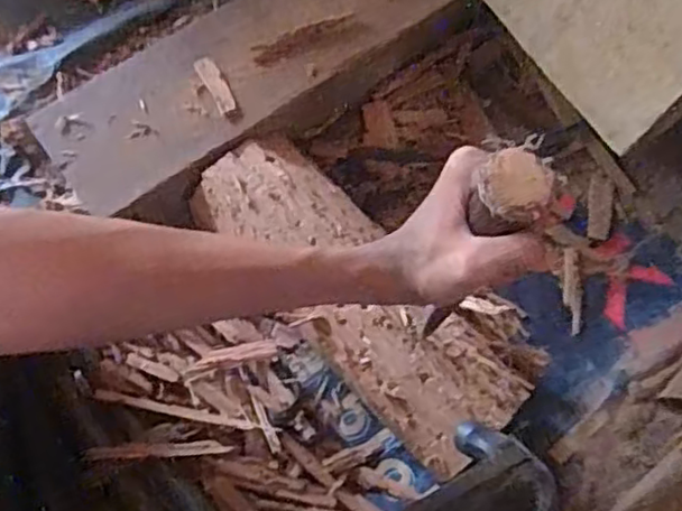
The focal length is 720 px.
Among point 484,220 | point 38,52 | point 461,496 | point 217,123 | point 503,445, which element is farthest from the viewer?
point 38,52

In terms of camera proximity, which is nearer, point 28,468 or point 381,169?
point 28,468

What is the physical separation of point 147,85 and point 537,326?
0.390m

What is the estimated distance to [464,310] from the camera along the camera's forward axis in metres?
0.578

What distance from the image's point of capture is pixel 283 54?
24.69 inches

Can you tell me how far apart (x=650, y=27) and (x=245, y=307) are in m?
0.367

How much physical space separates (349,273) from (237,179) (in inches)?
8.33

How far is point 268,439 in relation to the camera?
545mm

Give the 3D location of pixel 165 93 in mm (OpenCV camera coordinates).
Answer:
(-146, -135, 604)

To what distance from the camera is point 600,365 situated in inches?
24.01

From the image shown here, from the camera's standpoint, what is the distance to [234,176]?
588 millimetres

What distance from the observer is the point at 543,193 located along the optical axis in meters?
0.368

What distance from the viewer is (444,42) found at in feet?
2.263

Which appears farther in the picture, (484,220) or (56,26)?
(56,26)

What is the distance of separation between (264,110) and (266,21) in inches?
3.48

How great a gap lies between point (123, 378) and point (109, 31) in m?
0.339

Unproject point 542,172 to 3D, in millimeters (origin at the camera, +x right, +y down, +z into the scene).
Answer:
(104, -43, 374)

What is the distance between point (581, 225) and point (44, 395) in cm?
47.5

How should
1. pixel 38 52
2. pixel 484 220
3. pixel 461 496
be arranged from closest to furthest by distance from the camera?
pixel 484 220, pixel 461 496, pixel 38 52

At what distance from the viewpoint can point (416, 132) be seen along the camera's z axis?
0.701m

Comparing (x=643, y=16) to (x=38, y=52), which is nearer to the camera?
(x=643, y=16)

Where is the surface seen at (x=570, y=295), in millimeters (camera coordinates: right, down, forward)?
(203, 35, 638)

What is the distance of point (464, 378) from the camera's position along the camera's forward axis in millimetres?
544
